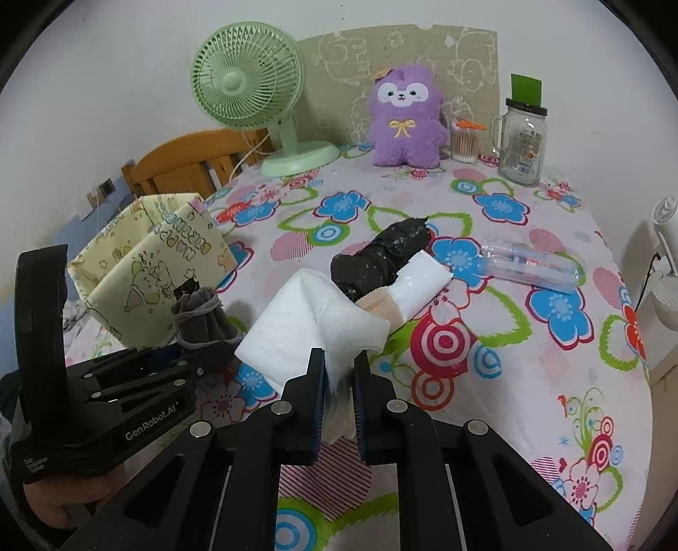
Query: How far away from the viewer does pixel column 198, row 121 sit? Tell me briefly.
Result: Roughly 24.3 inches.
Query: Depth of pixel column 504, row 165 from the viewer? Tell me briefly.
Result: Looks like 12.9 inches.
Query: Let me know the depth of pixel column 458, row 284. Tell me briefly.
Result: It's 8.4 inches away.
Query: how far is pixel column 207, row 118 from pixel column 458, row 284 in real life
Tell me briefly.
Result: Estimated: 32.4 inches.
